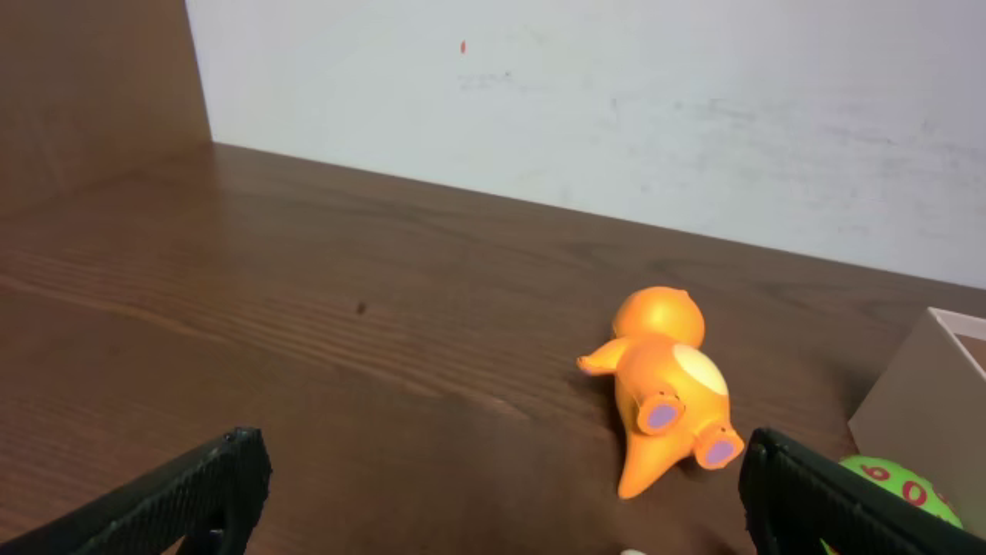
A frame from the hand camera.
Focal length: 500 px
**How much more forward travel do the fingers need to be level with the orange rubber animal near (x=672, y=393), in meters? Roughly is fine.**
0.14 meters

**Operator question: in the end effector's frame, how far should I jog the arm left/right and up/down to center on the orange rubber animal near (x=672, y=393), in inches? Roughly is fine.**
right by 4 inches / down by 4 inches

